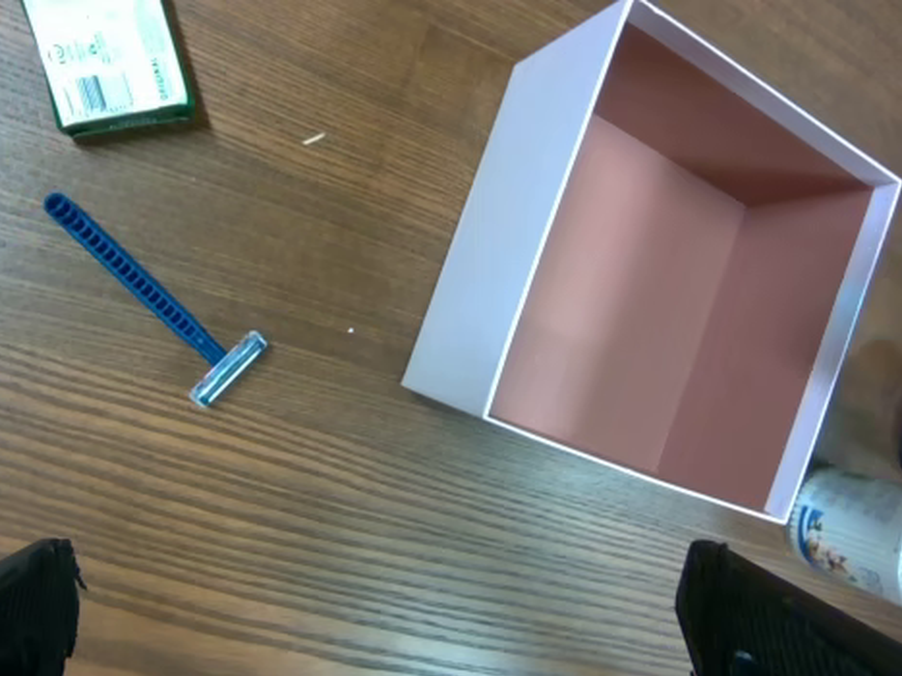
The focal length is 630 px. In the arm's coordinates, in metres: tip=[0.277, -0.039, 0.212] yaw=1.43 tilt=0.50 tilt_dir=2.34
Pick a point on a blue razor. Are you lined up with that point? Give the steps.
Blue razor: pixel (228, 364)
Going straight down, the gripper lands at: (232, 386)
Error right in the picture ≈ -0.003 m
Error up in the picture ≈ 0.012 m
Picture right, in the arm's axes = (cos(yaw), sin(yaw)) = (cos(1.43), sin(1.43)) = (0.140, 0.990)
Picture up, in the arm's axes = (-sin(yaw), cos(yaw)) = (-0.990, 0.140)
Move = error right × picture right + error up × picture up = -0.003 × (0.140, 0.990) + 0.012 × (-0.990, 0.140) = (-0.012, -0.001) m
New position = tip + move = (0.277, -0.039) + (-0.012, -0.001) = (0.265, -0.040) m
Length of the move = √((-0.012)² + (-0.001)²) = 0.012 m
Lined up (within 0.02 m)? 0.012 < 0.02, so yes
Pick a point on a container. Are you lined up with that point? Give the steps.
Container: pixel (636, 331)
Going straight down, the gripper lands at: (232, 386)
Error right in the picture ≈ 0.244 m
Error up in the picture ≈ 0.026 m
Picture right, in the arm's axes = (cos(yaw), sin(yaw)) = (cos(1.43), sin(1.43)) = (0.140, 0.990)
Picture up, in the arm's axes = (-sin(yaw), cos(yaw)) = (-0.990, 0.140)
Move = error right × picture right + error up × picture up = 0.244 × (0.140, 0.990) + 0.026 × (-0.990, 0.140) = (0.008, 0.245) m
New position = tip + move = (0.277, -0.039) + (0.008, 0.245) = (0.285, 0.206) m
Length of the move = √(0.008² + 0.245²) = 0.245 m
Lined up (within 0.02 m)? 0.245 ≥ 0.02, so no
